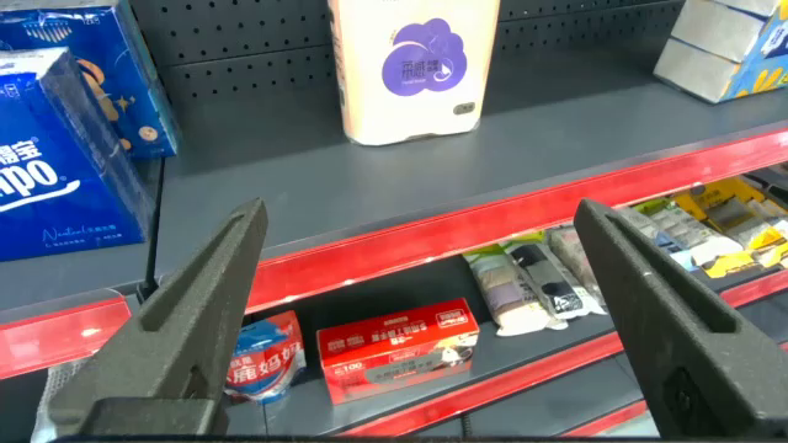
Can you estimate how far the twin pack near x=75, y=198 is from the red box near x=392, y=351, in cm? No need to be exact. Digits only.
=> 42
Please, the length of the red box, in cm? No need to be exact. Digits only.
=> 23
